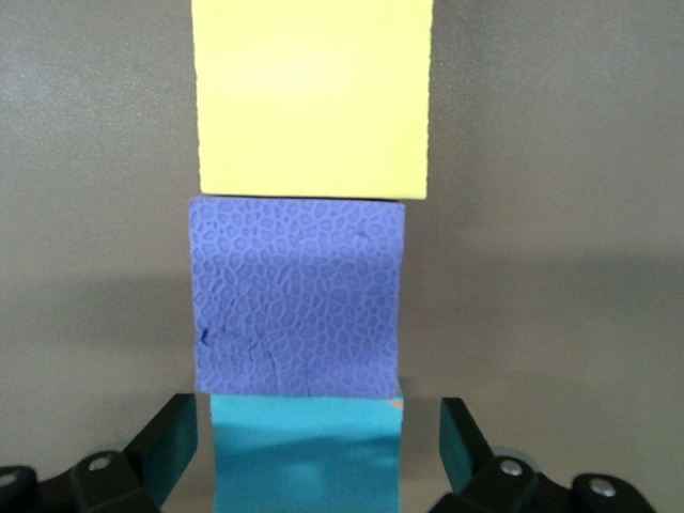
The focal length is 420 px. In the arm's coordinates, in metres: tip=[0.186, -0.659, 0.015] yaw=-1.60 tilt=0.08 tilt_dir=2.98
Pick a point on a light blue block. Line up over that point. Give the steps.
Light blue block: at (293, 454)
Spot straight below the gripper: (319, 417)
Gap right in the picture ≈ -0.006 m
Gap up in the picture ≈ 0.006 m, ignoring height (the point only appears below the landing spot because of the viewpoint)
Picture right, in the arm's axes = (cos(yaw), sin(yaw)) = (cos(-1.60), sin(-1.60)) = (-0.029, -1.000)
Picture up, in the arm's axes = (-sin(yaw), cos(yaw)) = (1.000, -0.029)
Move = gap right × picture right + gap up × picture up = -0.006 × (-0.029, -1.000) + 0.006 × (1.000, -0.029) = (0.006, 0.006) m
New position = tip + move = (0.186, -0.659) + (0.006, 0.006) = (0.192, -0.653) m
Distance to move = √(0.006² + 0.006²) = 0.008 m
Lined up before moving (within 0.02 m)? 0.008 < 0.02, so yes
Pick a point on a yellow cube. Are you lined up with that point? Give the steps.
Yellow cube: at (312, 86)
Spot straight below the gripper: (319, 417)
Gap right in the picture ≈ 0.004 m
Gap up in the picture ≈ 0.117 m
Picture right, in the arm's axes = (cos(yaw), sin(yaw)) = (cos(-1.60), sin(-1.60)) = (-0.029, -1.000)
Picture up, in the arm's axes = (-sin(yaw), cos(yaw)) = (1.000, -0.029)
Move = gap right × picture right + gap up × picture up = 0.004 × (-0.029, -1.000) + 0.117 × (1.000, -0.029) = (0.117, -0.007) m
New position = tip + move = (0.186, -0.659) + (0.117, -0.007) = (0.303, -0.666) m
Distance to move = √(0.117² + (-0.007)²) = 0.117 m
Lined up (within 0.02 m)? 0.117 ≥ 0.02, so no
